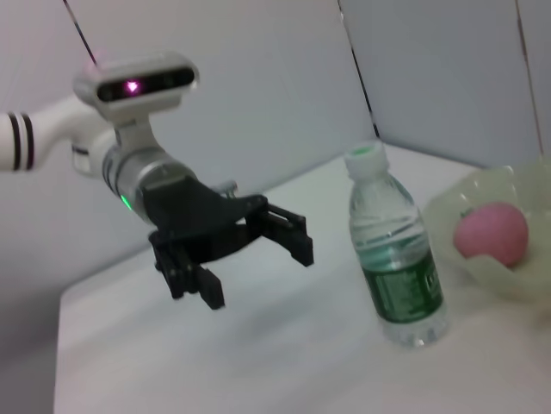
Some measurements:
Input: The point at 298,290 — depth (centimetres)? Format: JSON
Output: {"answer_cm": 59.1}
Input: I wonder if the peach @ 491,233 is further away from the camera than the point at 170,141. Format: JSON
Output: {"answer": false}
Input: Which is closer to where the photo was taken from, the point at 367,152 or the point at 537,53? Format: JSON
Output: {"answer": "point at 367,152"}
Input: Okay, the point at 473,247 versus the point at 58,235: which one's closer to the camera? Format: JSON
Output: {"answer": "point at 473,247"}
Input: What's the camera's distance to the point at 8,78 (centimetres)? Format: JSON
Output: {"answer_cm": 74.2}
